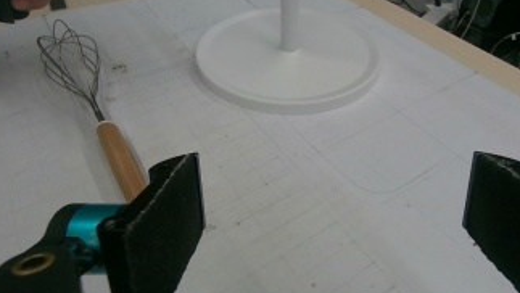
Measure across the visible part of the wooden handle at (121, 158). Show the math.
Actual size: about 1.8 cm
Endpoints: (110, 164), (133, 153)
Size in pixels = sqrt((133 - 110)^2 + (164 - 153)^2) = 25 px
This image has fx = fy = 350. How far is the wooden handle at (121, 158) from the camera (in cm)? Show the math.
Distance from the camera = focal length * actual size / size in pixels = 350 * 1.8 / 25 = 25.2 cm
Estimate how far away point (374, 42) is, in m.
0.41
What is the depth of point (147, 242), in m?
0.07
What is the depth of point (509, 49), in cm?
150.7
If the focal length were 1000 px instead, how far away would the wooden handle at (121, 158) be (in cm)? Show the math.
Distance from the camera = focal length * actual size / size in pixels = 1000 * 1.8 / 25 = 72.0 cm
